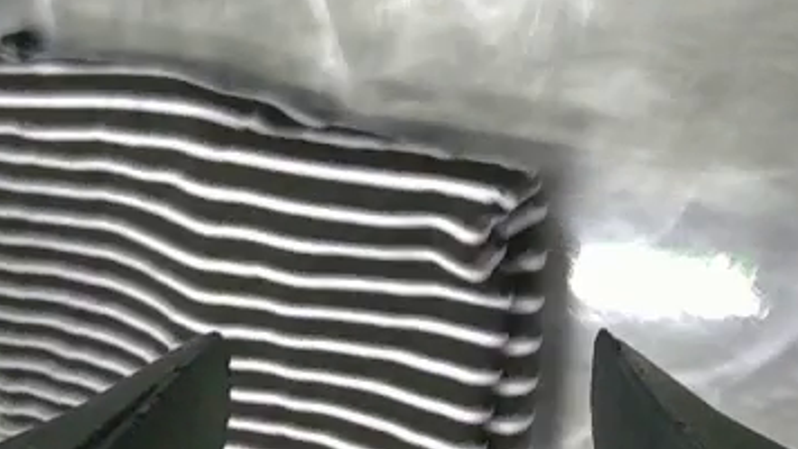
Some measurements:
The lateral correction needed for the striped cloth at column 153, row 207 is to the left.
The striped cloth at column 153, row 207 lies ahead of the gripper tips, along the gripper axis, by 87 millimetres.
